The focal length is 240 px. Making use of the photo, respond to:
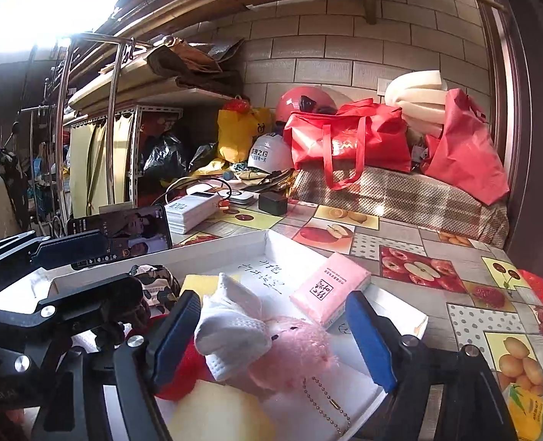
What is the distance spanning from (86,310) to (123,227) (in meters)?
0.256

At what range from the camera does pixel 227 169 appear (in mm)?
989

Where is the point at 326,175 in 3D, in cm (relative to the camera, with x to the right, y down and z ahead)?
(16.8, -13.7, 70.2)

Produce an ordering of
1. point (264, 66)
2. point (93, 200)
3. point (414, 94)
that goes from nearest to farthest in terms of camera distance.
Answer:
point (414, 94) → point (264, 66) → point (93, 200)

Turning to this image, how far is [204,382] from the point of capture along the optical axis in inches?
4.29

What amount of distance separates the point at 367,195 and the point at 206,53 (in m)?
0.927

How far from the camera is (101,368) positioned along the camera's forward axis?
0.053m

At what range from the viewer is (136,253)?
294 millimetres

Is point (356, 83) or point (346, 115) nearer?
point (346, 115)

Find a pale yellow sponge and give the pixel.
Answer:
[218, 426]

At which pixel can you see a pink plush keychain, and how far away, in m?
(295, 349), 0.132 m

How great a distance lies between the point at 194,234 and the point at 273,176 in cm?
52.0

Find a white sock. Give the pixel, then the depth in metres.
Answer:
(234, 331), 0.113 metres

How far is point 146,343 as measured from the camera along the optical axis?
6.7 centimetres

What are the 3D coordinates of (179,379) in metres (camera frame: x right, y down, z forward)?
(-0.055, 0.094, 0.109)

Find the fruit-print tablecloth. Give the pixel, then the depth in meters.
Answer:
[466, 300], 0.250 meters

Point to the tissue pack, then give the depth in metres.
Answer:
(329, 292), 0.216 metres

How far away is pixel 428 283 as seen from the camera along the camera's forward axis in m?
0.299

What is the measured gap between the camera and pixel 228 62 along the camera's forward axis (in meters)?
1.060

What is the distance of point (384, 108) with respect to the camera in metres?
0.639

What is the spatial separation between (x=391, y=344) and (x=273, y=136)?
2.986 ft

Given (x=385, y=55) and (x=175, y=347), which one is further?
(x=385, y=55)
